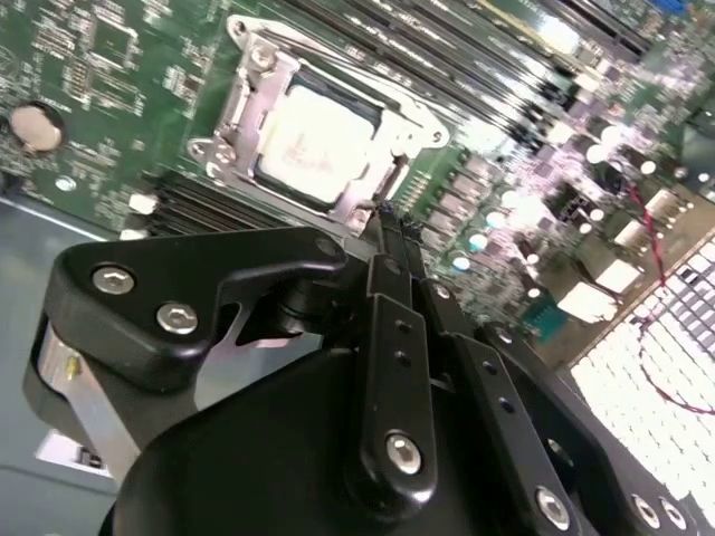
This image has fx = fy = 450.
How much farther from the camera is the spot at pixel (616, 202) than the spot at pixel (713, 250)? No need to be exact. About 32 millimeters
How far does the spot at pixel (403, 112) lie from the point of view of this shot? No need to be exact. About 192 millimeters
If I'm looking through this camera, how far away is the spot at pixel (619, 150)? No need to be exact. About 202 millimeters
Is the camera more than 250 millimeters away from the cpu cover at (237, 111)? Nope
From this vantage point, how far off is the spot at pixel (95, 102)? No need to be exact. About 192 millimeters
